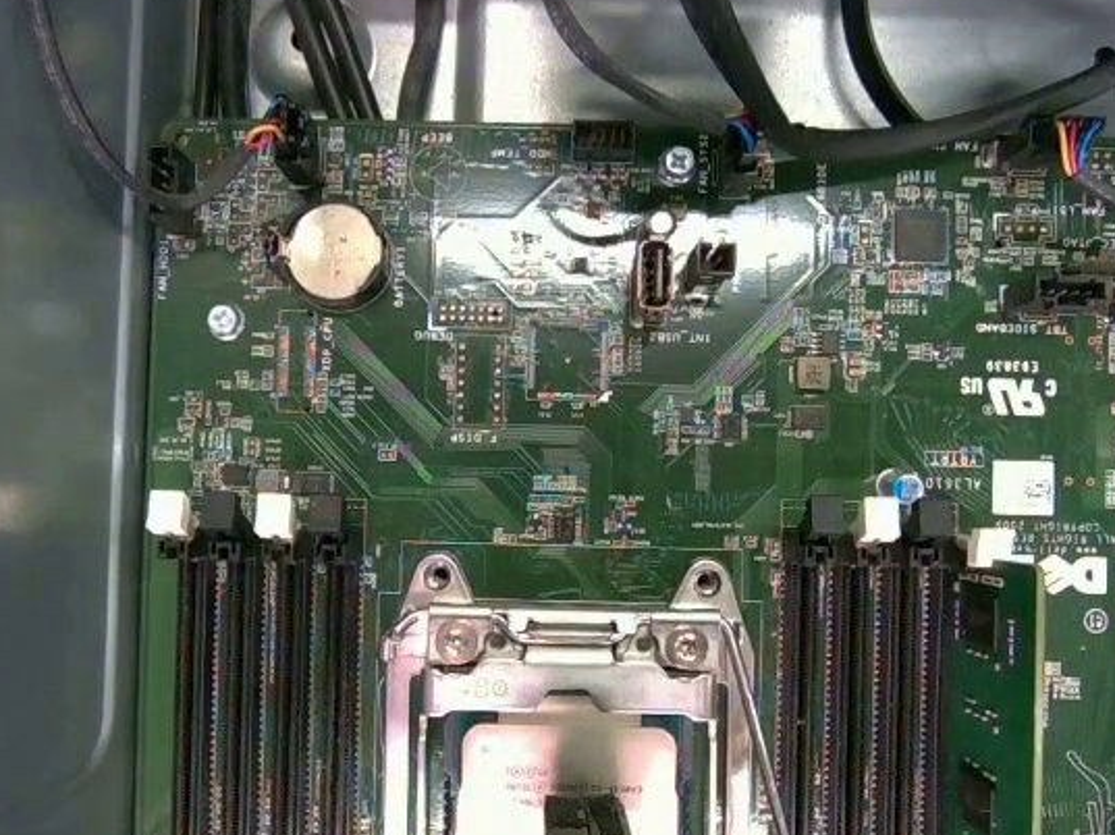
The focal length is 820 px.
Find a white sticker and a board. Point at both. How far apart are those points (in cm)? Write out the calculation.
White sticker: pixel (1024, 482), depth ≈ 17.1 cm
Board: pixel (507, 416), depth ≈ 17.2 cm
Gap across the image ≈ 10.9 cm
Depth gap = 17.2 - 17.1 = 0.1 cm
Straight-line distance = √(gap across the image² + depth gap²) = √(10.9² + 0.1²) = 10.9 cm
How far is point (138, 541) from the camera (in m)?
0.170
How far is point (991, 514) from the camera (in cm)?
17.1
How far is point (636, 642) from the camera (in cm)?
16.7
